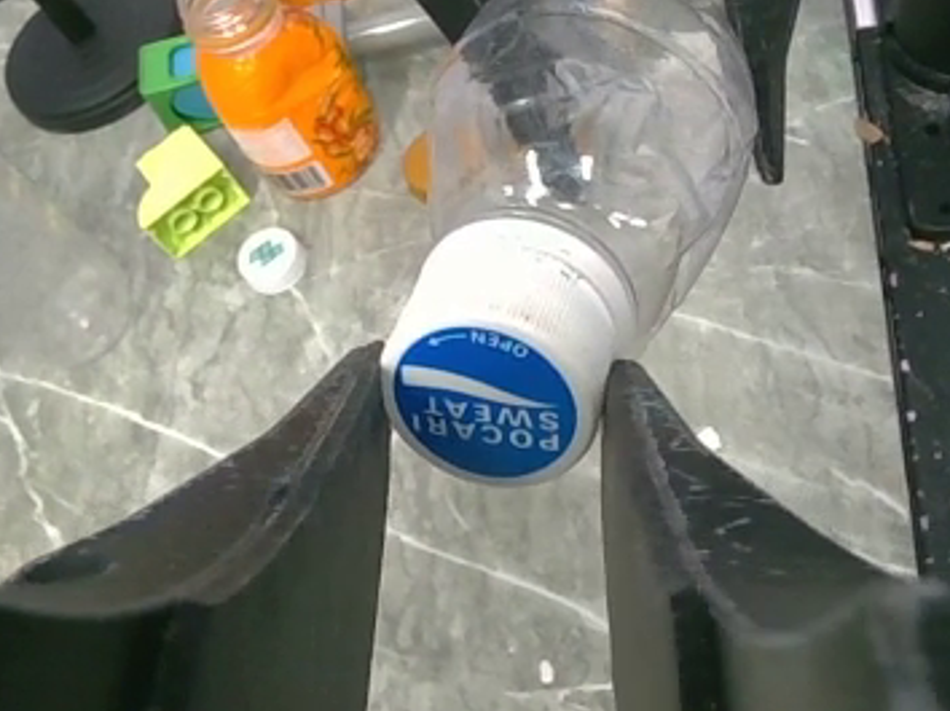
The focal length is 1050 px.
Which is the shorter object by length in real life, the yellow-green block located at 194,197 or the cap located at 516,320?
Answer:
cap
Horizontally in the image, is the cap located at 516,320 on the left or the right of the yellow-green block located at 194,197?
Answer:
right
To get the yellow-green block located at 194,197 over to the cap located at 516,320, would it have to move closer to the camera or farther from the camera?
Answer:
closer
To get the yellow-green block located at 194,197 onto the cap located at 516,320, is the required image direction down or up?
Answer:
down
